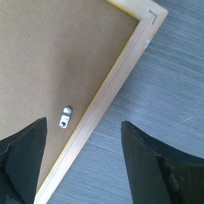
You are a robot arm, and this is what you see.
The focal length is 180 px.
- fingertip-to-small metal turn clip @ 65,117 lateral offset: 0.7 inches to the left
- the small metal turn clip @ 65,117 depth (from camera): 7.5 inches
